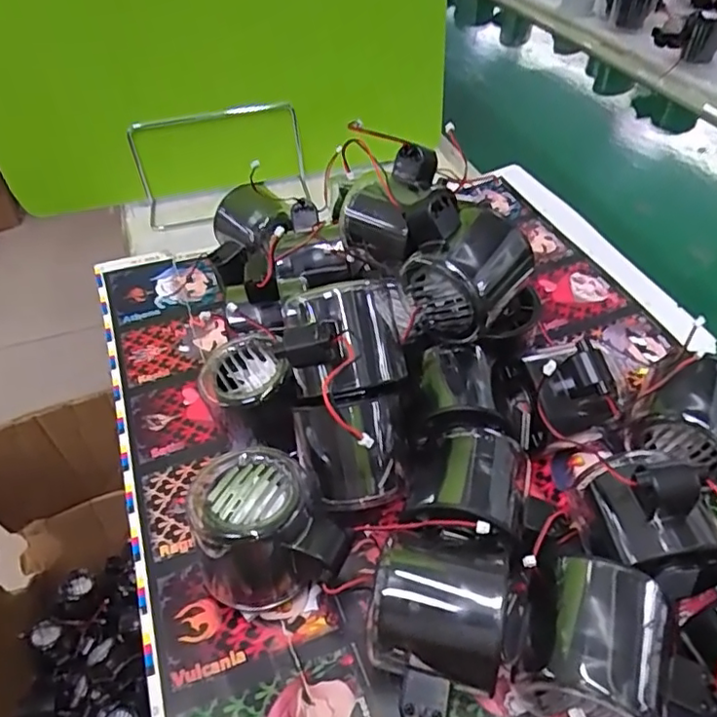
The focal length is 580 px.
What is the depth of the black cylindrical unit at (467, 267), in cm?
32.5
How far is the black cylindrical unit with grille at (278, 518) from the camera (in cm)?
28.0
